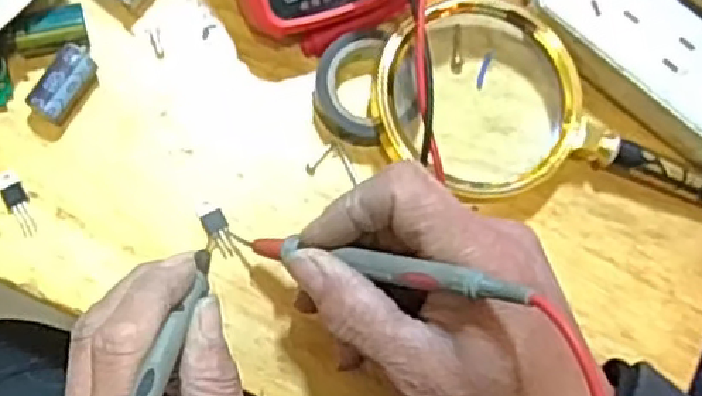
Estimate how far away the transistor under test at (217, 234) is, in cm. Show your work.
Endpoints: (205, 209), (202, 267)
Physical size ≈ 2.6 cm
Size in pixels = sqrt((205 - 202)^2 + (267 - 209)^2) = 58 px
Focal length ≈ 880 px
Distance from the camera = focal length * physical size / size in pixels = 880 * 2.6 / 58 = 39.4 cm
